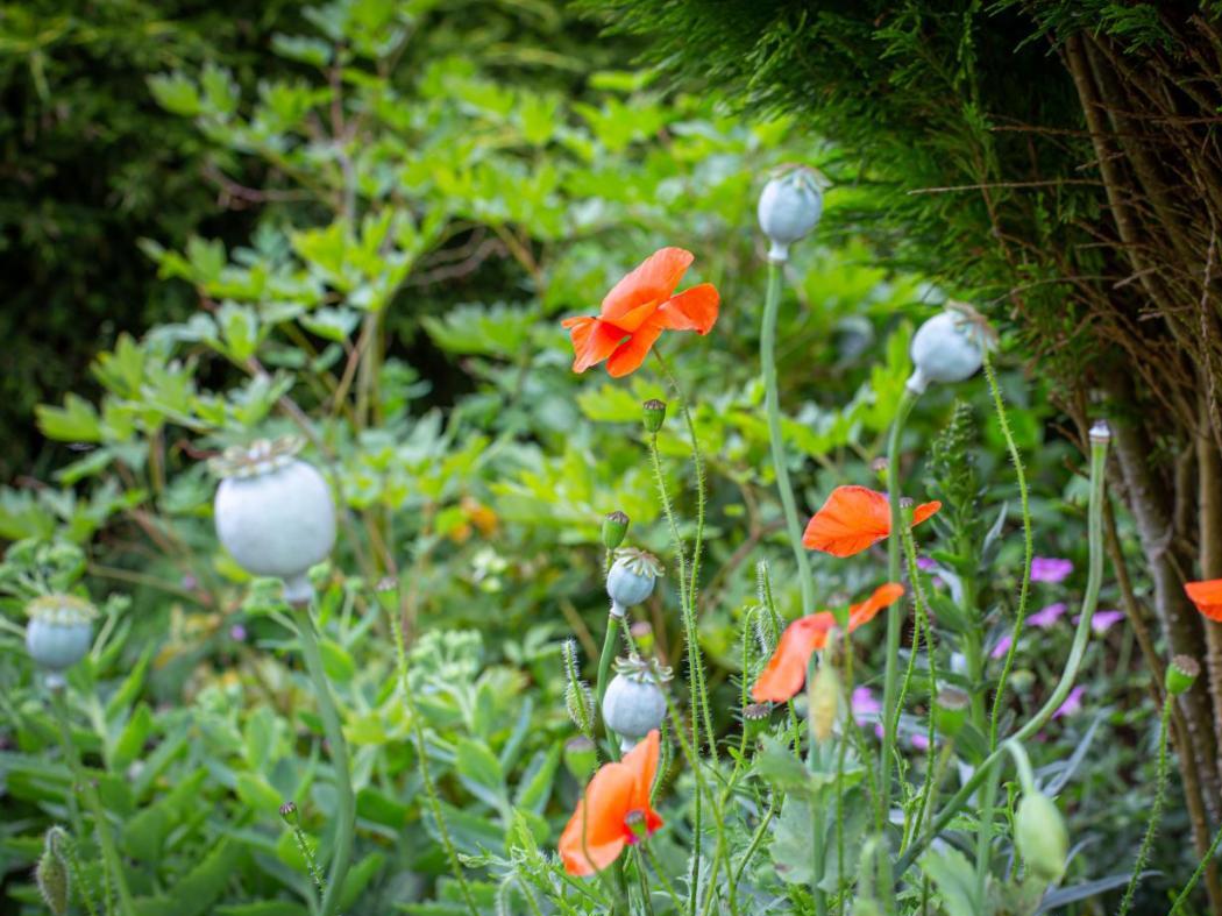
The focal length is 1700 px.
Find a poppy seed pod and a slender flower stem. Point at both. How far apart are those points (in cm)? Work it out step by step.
Poppy seed pod: pixel (275, 513), depth ~ 56.8 cm
Slender flower stem: pixel (894, 604), depth ~ 60.4 cm
Offset across the image ~ 21.3 cm
Depth offset = 60.4 - 56.8 = 3.6 cm
Total distance = sqrt(offset across the image**2 + depth offset**2) = sqrt(21.3**2 + 3.6**2) = 21.6 cm
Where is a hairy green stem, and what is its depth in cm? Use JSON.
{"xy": [431, 789], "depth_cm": 68.1}
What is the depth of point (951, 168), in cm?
87.1
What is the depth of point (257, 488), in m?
0.570
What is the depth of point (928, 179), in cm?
87.1
